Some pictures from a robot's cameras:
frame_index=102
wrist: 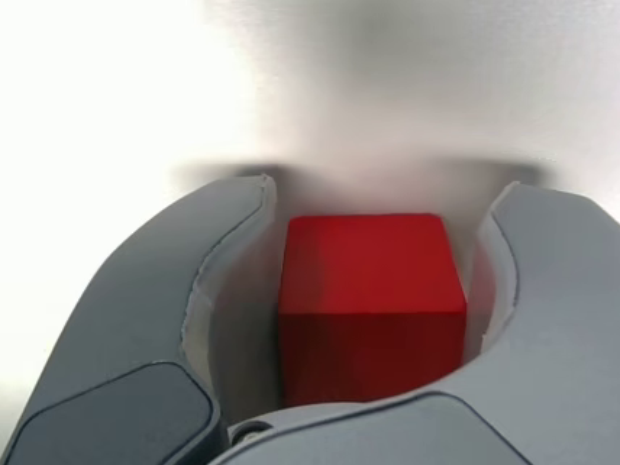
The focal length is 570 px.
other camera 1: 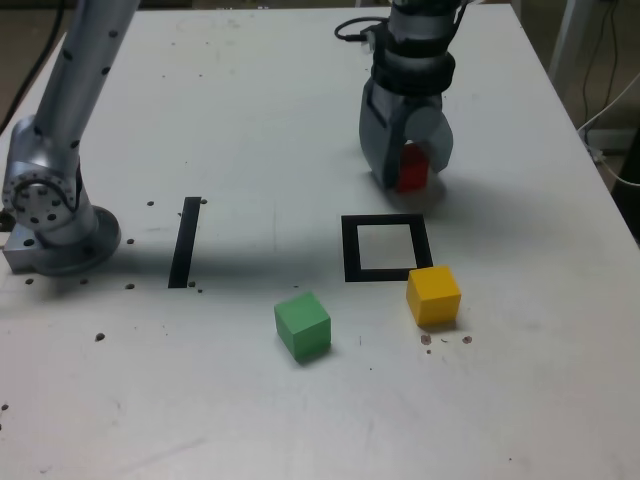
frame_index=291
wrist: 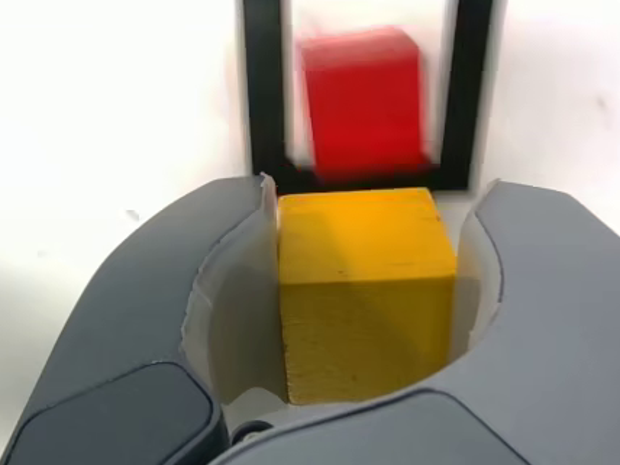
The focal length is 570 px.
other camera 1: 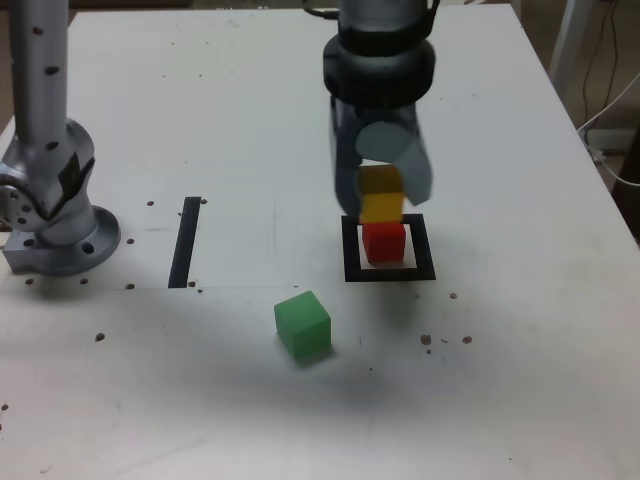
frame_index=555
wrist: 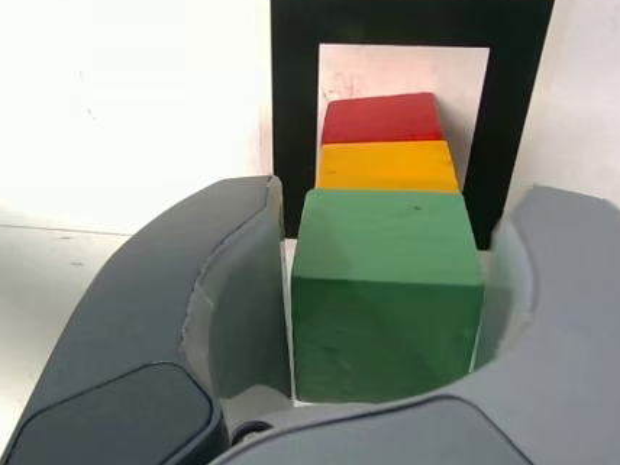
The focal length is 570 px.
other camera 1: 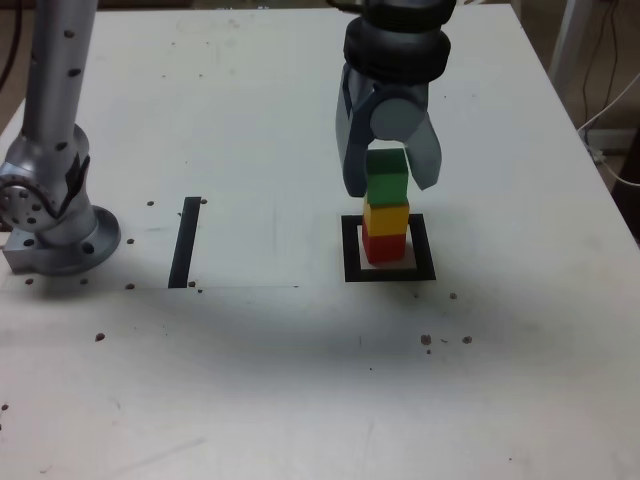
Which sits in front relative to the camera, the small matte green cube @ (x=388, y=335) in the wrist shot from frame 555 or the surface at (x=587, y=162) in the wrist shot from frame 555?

The small matte green cube @ (x=388, y=335) in the wrist shot from frame 555

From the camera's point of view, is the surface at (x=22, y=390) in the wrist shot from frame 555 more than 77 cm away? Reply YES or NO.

NO

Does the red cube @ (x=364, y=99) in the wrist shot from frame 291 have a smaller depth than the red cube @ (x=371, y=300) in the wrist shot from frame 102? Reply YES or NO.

NO

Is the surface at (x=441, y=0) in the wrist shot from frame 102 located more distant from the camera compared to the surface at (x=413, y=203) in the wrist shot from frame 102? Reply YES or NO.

NO

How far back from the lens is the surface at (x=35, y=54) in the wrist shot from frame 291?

About 21.2 cm

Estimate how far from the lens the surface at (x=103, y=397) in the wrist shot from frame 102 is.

About 7.1 cm

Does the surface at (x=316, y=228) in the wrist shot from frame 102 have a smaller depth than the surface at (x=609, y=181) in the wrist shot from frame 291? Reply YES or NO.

YES

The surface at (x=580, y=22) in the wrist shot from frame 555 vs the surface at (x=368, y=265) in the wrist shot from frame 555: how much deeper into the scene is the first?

About 7.7 cm

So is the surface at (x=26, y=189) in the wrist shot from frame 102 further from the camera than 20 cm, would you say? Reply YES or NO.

NO

